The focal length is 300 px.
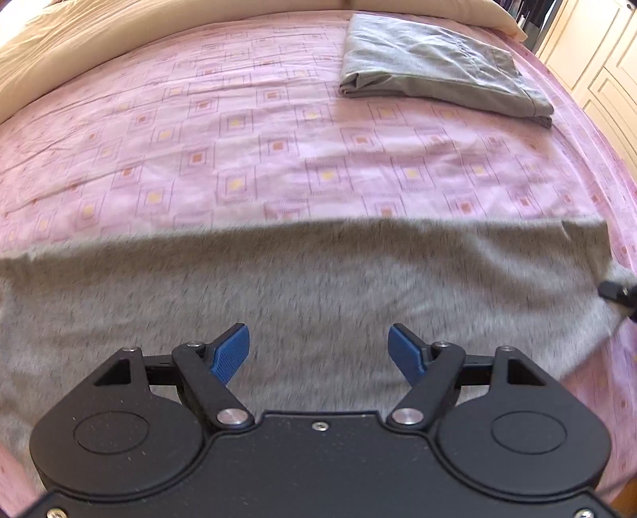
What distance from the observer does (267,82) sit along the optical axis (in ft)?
1.007

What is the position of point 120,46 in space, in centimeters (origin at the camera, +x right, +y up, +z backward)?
(-39.0, 41.7, -35.8)

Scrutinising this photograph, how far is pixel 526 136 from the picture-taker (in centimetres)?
30.0

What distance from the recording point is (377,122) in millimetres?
283

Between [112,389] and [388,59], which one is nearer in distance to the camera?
[112,389]

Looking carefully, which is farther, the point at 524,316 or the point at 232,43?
the point at 232,43

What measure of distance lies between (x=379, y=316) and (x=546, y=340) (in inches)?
6.09

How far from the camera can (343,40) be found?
36.2 cm

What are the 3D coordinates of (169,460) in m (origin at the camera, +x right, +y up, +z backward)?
(-0.030, -0.039, -0.043)

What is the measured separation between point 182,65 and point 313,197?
324 mm

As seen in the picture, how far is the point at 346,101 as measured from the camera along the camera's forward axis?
11.61 inches

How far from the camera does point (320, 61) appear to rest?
33.1 centimetres

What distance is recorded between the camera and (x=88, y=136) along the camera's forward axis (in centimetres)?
28.0

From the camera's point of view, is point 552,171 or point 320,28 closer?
point 552,171

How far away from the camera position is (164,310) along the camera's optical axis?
0.651ft

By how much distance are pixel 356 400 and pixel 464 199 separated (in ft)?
0.654

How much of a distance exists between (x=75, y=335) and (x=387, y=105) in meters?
0.389
